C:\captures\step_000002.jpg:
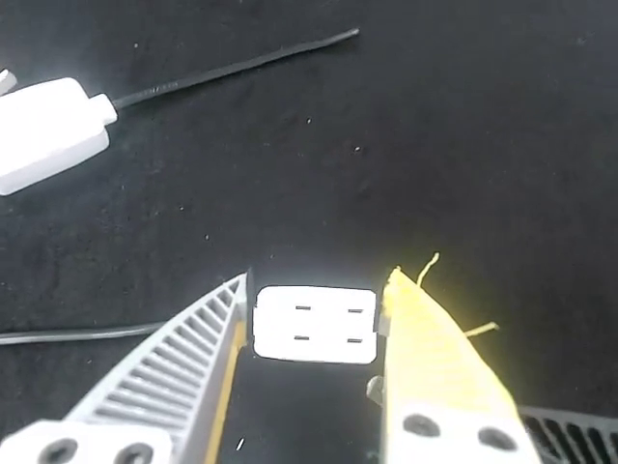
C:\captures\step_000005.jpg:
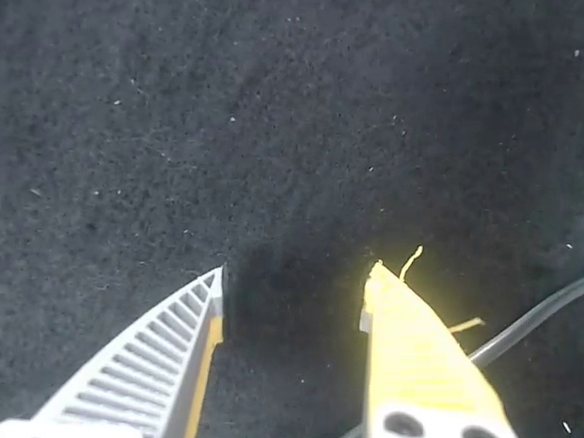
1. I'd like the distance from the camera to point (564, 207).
approximately 14.1cm
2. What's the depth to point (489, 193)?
approximately 13.8cm
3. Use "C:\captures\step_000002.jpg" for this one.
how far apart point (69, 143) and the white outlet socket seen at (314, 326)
approximately 12.6cm
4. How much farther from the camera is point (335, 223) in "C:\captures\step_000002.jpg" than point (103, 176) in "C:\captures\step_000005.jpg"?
8.7cm
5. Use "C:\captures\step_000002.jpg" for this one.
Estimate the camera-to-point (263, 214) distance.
approximately 20.9cm
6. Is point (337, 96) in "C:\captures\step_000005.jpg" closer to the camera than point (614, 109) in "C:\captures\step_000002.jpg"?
yes
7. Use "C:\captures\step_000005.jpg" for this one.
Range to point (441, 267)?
approximately 13.9cm
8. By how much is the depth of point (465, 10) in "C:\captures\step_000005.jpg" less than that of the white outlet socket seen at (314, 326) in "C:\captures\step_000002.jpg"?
4.7cm
